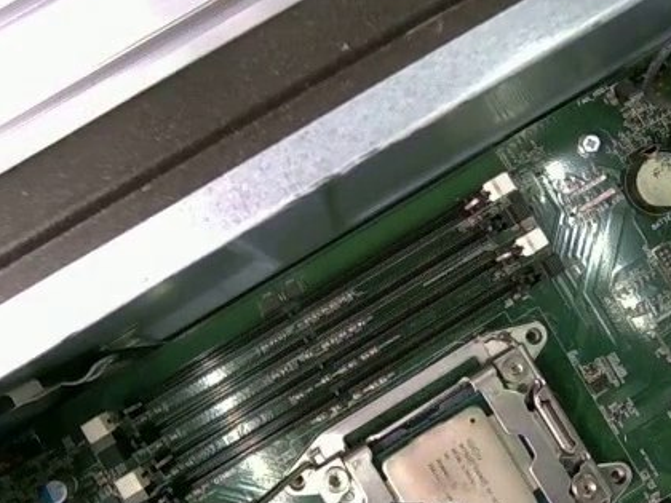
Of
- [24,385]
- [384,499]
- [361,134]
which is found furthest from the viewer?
[384,499]

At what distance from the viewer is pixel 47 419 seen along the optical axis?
217 mm

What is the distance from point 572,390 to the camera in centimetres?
21.1

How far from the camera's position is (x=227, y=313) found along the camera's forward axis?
0.215m

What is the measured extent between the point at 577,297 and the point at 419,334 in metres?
0.056

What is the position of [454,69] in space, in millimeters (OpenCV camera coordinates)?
(13, -20, 69)

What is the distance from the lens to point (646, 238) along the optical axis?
0.701 feet

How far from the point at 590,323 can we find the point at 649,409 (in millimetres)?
36

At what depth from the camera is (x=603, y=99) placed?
21.8 centimetres

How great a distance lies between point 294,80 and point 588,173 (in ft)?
0.573

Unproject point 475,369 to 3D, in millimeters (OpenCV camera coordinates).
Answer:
(47, 40, 209)

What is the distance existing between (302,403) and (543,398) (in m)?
0.080

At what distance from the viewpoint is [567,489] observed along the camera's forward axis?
0.201 m

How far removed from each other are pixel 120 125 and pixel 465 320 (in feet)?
0.526

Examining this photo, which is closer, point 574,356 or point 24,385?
point 24,385

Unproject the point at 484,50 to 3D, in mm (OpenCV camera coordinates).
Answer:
(17, -22, 69)

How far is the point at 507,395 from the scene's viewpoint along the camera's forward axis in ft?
0.670

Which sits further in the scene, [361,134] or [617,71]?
[617,71]

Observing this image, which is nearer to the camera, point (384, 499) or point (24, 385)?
point (24, 385)

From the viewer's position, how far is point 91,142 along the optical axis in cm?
6.8

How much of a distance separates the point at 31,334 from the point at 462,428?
0.161 metres

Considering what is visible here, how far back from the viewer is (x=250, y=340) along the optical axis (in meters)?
0.214

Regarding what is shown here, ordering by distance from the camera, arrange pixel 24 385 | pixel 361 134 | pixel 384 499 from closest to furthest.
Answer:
1. pixel 361 134
2. pixel 24 385
3. pixel 384 499
